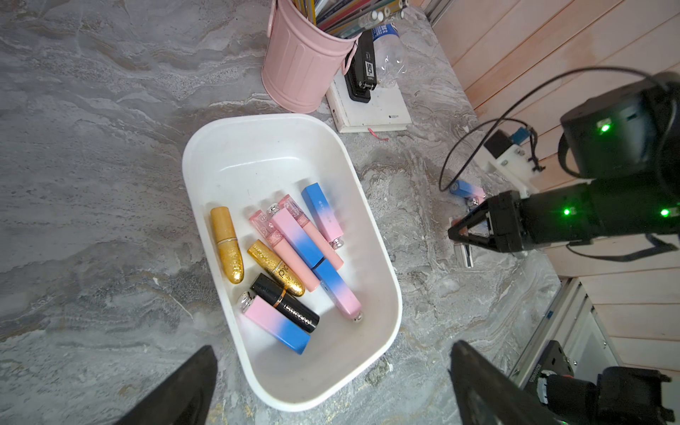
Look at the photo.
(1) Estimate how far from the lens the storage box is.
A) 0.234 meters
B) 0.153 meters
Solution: A
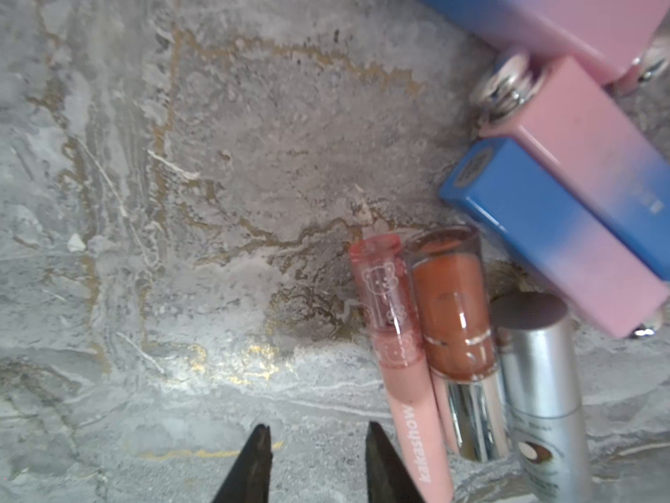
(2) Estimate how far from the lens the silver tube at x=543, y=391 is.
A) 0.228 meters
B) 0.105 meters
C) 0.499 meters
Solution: B
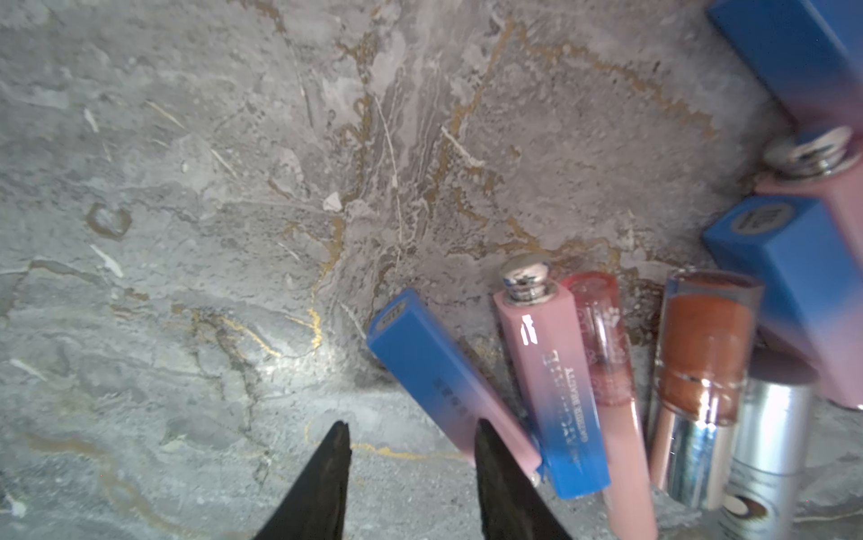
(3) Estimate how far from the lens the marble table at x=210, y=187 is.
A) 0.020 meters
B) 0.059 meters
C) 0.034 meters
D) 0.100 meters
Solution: D
